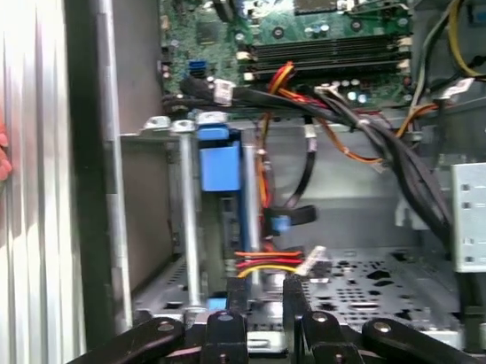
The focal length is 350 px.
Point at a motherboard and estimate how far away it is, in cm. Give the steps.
Position in the image: (249, 5)
Opposite edges: (160, 23), (411, 23)
Apparent size = 411 − 160 = 251 px
Physical size ≈ 24.4 cm
Depth = focal length × physical size ÷ apparent size = 350 × 24.4 ÷ 251 = 34.0 cm
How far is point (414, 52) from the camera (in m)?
0.338
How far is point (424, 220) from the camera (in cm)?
23.1
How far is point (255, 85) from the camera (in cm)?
34.5
